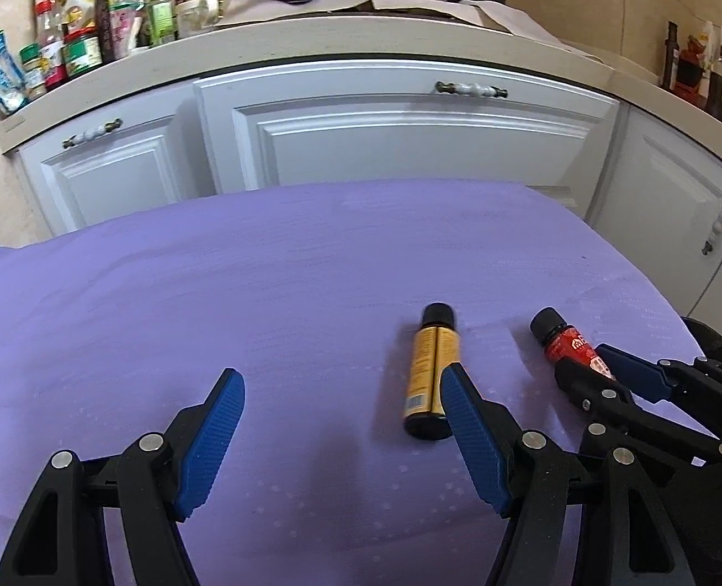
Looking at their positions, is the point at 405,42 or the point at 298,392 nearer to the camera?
the point at 298,392

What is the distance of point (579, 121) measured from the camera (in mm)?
488

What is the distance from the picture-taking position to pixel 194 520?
0.108m

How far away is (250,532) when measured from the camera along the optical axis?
4.25 inches

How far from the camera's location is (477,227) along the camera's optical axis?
26.2cm

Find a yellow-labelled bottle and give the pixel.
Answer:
(431, 375)

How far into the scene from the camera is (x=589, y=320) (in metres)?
0.190

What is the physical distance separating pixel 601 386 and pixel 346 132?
0.441m

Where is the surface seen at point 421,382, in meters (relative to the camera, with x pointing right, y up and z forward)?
(0.027, -0.039, 0.144)

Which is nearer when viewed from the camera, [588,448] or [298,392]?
[588,448]

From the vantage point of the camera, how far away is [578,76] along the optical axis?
1.471 ft

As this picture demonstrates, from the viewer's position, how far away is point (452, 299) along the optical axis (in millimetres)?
205

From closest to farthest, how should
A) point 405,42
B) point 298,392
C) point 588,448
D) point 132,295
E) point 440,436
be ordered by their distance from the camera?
point 588,448 → point 440,436 → point 298,392 → point 132,295 → point 405,42

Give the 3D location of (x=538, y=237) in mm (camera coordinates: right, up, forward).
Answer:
(150, 46, 255)

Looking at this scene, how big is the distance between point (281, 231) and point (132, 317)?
0.129 m

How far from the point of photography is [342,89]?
0.399 metres

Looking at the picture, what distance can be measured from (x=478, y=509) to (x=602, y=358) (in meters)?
0.107

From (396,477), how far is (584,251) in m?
0.240
